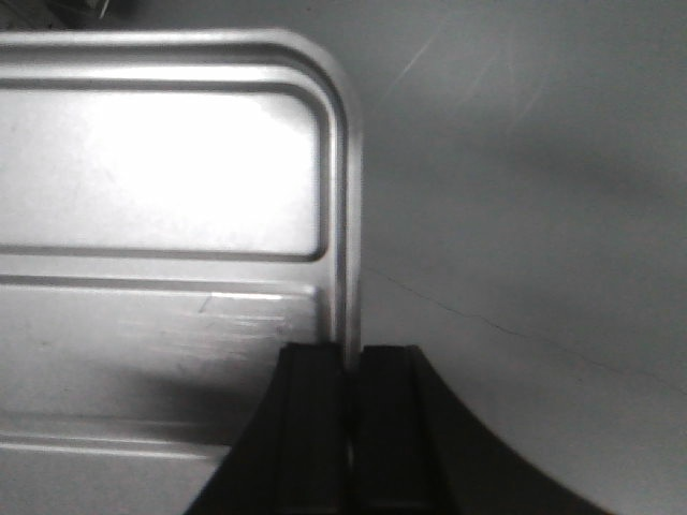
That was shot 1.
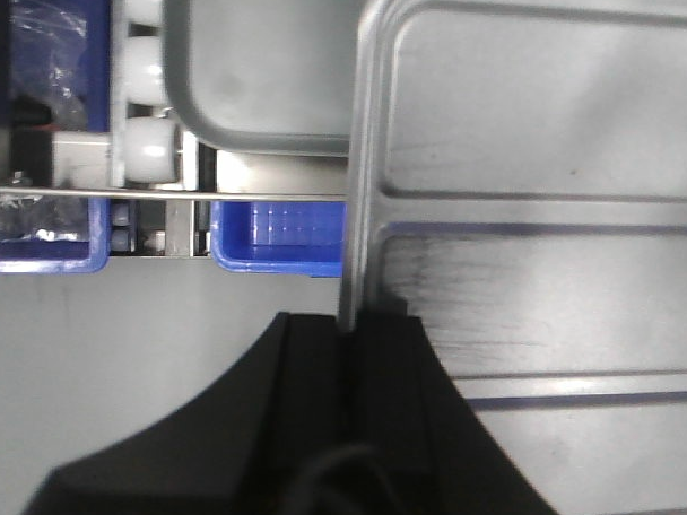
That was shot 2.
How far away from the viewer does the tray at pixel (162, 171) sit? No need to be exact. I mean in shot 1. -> approx. 12 centimeters
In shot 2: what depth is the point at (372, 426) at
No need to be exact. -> approx. 8 centimeters
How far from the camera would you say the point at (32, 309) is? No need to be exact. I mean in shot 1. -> approx. 13 centimeters
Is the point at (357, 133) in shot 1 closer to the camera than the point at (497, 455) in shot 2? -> no
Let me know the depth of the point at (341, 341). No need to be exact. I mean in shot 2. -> approx. 11 centimeters
